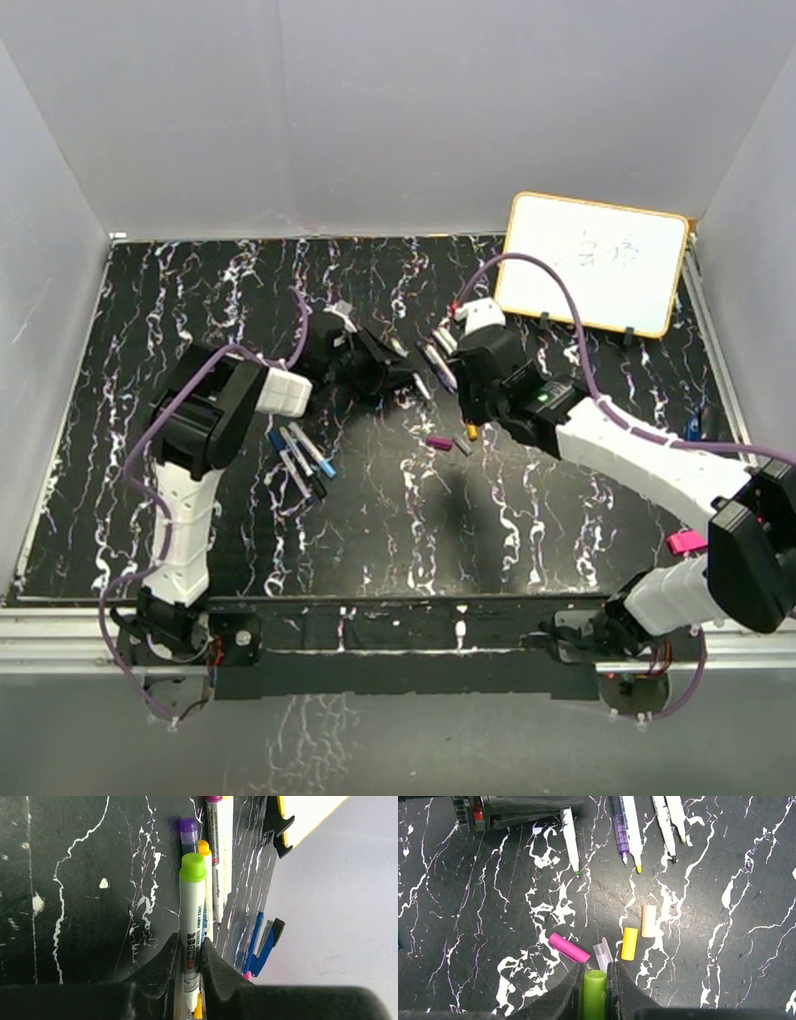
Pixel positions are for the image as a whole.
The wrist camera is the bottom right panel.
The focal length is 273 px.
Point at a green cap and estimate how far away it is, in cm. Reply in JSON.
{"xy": [593, 1010], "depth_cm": 11.7}
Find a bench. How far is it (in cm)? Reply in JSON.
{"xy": [750, 976], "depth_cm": 26.6}
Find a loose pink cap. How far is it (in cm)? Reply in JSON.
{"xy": [569, 947], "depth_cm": 25.6}
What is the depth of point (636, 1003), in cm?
8.7
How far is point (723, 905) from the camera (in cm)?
26.3
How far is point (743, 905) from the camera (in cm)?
26.2
